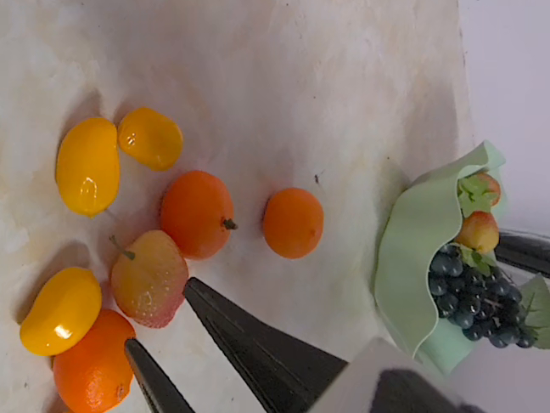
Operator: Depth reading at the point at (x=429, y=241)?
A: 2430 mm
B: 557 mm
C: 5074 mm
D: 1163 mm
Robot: B
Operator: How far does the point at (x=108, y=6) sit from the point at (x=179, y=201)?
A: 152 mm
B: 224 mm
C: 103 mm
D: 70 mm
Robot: C
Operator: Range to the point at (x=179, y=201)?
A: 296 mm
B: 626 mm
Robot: A
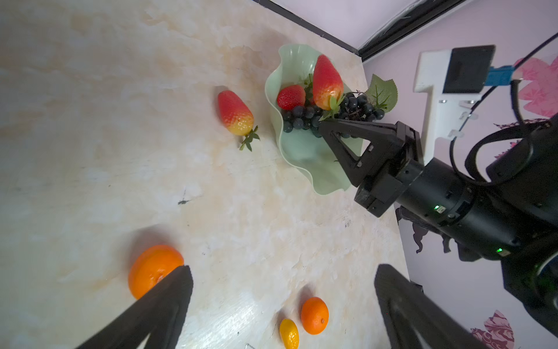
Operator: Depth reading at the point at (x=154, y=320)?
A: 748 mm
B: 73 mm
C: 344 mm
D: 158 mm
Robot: B
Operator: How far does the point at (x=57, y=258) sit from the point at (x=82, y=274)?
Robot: 20 mm
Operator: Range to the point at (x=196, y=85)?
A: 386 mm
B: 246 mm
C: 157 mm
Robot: B
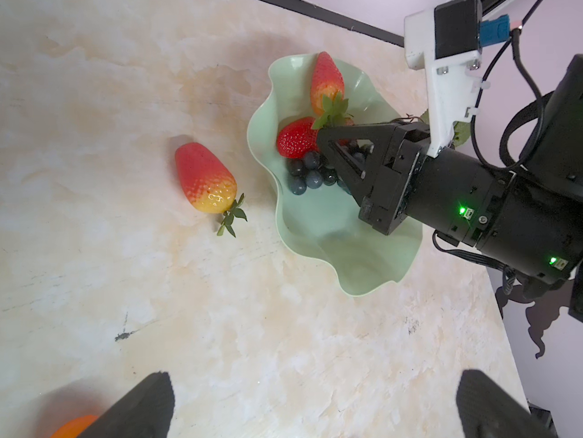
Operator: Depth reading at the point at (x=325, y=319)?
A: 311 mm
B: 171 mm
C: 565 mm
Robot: A
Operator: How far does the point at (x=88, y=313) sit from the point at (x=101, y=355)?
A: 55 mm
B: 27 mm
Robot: B
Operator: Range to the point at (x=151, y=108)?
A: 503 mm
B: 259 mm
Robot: B
